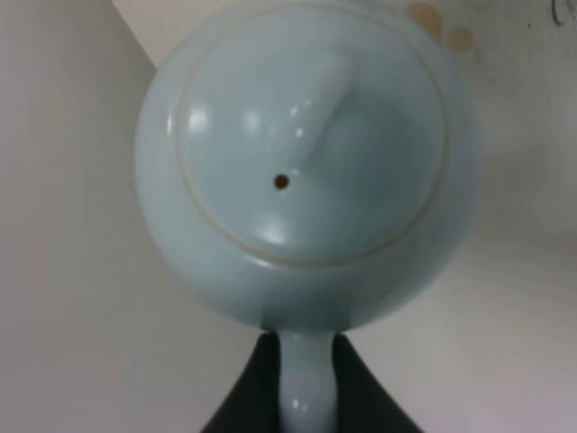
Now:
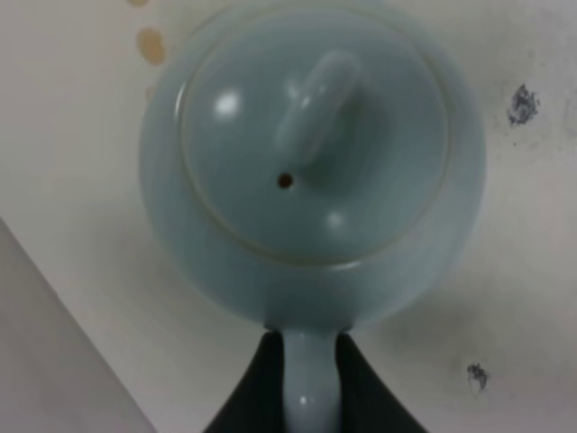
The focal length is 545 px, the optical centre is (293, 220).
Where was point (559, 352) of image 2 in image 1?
out of view
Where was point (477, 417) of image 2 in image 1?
out of view
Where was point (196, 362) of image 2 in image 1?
[446, 373]
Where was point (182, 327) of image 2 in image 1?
[432, 337]
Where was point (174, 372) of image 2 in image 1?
[418, 374]
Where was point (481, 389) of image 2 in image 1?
out of view
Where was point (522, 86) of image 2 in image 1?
out of view
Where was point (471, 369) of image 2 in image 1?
out of view
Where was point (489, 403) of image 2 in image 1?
out of view
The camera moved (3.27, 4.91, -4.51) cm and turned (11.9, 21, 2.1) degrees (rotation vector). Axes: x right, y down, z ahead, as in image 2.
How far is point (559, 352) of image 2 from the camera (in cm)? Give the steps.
Same point in image 1: out of view, so can't triangulate
Depth ≈ 20.8 cm
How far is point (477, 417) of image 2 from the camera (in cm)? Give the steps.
Same point in image 1: out of view, so can't triangulate
Depth ≈ 23.4 cm
